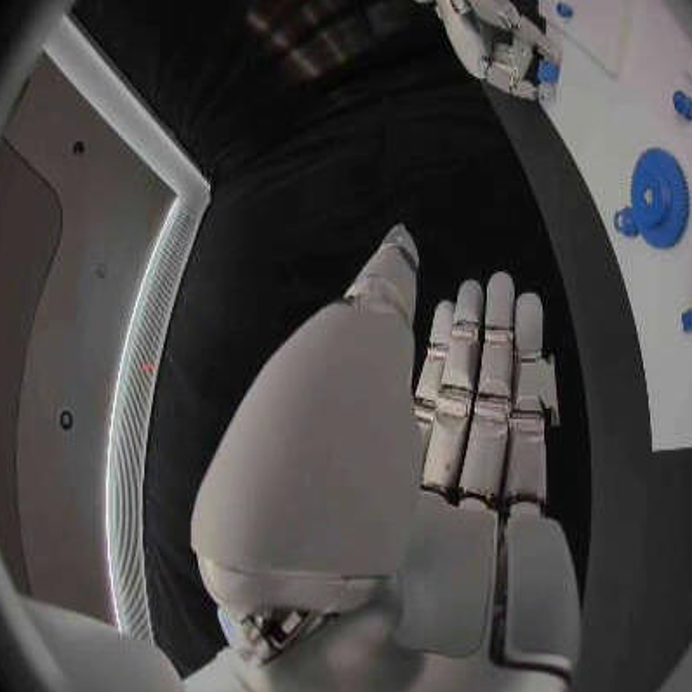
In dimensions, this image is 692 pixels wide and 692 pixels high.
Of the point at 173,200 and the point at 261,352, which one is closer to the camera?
the point at 261,352

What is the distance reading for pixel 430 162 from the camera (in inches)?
28.40

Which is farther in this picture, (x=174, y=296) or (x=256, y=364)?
(x=174, y=296)

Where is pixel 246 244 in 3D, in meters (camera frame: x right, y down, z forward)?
(-0.492, -0.393, 1.065)

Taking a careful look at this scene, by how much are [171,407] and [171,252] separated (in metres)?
0.789

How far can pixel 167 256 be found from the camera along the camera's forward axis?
123.4 cm

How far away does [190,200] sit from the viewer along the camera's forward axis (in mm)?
1301

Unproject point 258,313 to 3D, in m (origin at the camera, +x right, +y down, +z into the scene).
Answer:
(-0.343, -0.100, 0.891)

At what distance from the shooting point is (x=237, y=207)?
1.216 meters

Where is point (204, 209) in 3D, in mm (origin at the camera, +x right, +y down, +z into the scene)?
(-1015, -761, 1415)

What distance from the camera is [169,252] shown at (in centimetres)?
124.2

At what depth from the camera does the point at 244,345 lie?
87.9 centimetres

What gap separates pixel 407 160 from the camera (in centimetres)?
77.2

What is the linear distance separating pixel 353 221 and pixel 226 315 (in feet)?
2.059

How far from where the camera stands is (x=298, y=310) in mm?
808

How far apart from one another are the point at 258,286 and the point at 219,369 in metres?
0.316

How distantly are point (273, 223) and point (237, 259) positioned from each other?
0.752ft

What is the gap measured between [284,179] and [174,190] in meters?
0.799

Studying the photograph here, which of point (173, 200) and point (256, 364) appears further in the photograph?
point (173, 200)

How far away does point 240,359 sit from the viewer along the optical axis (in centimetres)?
86.7

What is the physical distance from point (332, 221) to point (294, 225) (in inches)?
7.61
